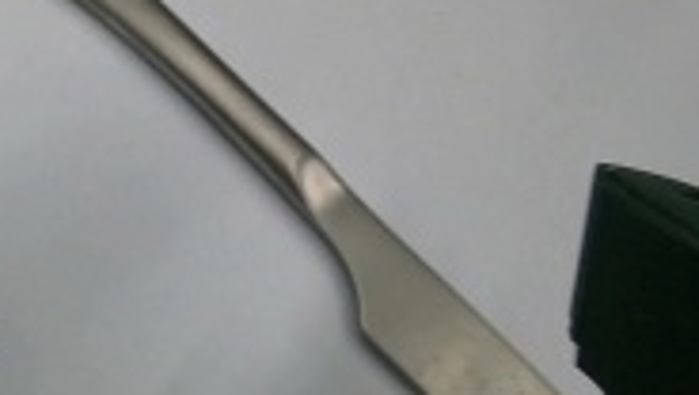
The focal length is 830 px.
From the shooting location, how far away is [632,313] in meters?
0.094

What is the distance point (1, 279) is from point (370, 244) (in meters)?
0.074

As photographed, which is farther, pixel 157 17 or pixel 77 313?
pixel 157 17

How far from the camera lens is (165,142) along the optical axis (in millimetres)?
177

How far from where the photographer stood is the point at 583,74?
0.227m

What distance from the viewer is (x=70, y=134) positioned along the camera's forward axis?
6.71 inches

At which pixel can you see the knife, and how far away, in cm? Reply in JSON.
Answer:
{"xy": [427, 313], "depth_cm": 16.7}

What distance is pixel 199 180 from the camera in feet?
0.568

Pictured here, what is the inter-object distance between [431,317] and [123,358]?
0.197ft

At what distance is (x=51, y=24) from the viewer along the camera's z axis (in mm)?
186

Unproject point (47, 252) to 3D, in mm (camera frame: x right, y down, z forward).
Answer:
(-58, 11, 153)

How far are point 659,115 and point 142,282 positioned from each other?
0.463 feet

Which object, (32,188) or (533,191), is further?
(533,191)

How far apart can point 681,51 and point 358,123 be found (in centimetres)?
10.3

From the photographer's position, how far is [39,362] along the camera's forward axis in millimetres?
141

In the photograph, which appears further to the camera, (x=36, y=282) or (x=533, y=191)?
(x=533, y=191)

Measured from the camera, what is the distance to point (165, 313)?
6.05 inches

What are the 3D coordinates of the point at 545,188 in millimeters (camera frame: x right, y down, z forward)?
(44, -2, 200)
